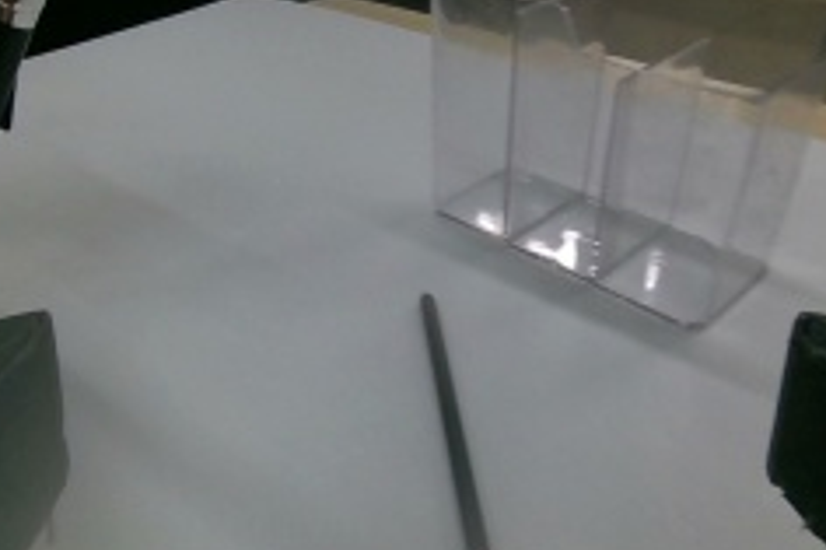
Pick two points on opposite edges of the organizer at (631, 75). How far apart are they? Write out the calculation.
Physical size ≈ 13.0 cm
Edges: (436, 108), (799, 164)
Size in pixels = √((799 − 436)² + (164 − 108)²) = 367 px
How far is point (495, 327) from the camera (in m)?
0.270
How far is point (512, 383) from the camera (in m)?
0.246
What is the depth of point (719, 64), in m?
0.268
